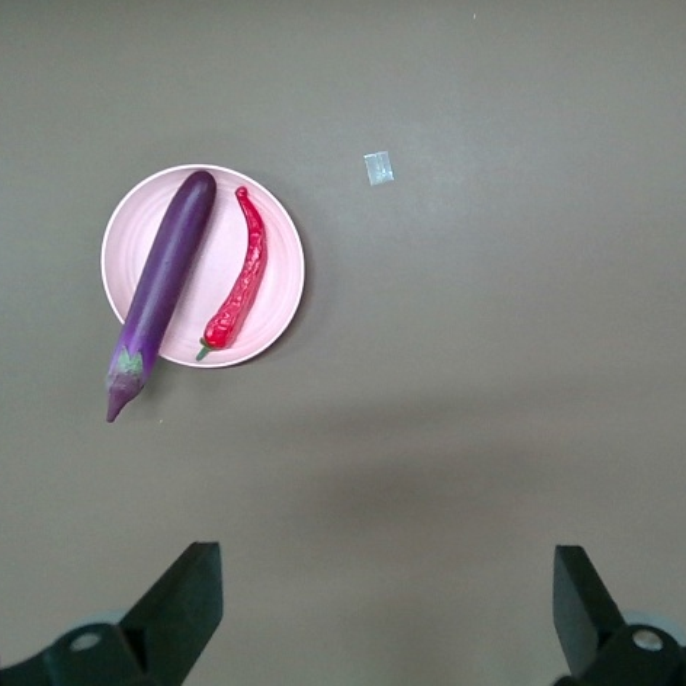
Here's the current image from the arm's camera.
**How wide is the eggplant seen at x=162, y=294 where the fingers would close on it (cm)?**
3.7 centimeters

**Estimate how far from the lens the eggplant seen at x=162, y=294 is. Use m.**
0.527 meters

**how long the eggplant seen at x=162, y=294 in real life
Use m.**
0.257 meters

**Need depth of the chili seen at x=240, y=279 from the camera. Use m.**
0.559 meters

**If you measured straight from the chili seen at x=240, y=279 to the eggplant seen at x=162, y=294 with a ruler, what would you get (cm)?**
7.3 centimeters

